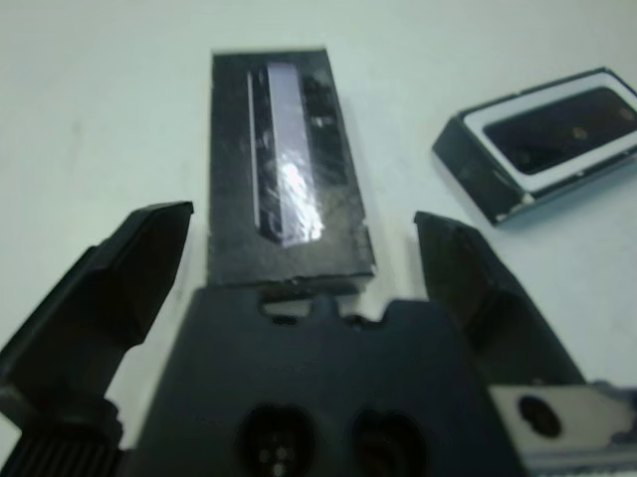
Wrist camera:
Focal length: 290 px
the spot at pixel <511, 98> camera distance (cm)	13
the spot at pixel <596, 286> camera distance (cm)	12
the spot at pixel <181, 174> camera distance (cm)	14
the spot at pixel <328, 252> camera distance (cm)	9
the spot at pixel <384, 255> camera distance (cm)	12
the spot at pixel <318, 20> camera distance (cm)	19
